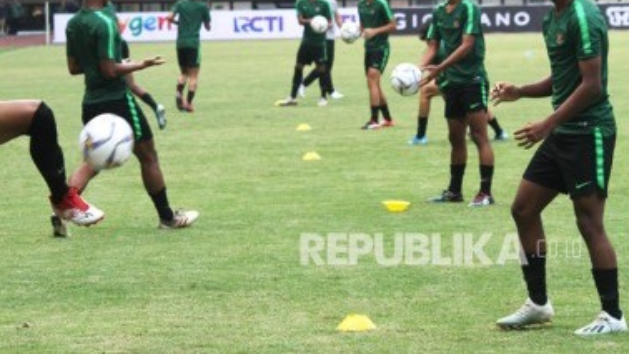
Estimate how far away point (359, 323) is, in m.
7.863
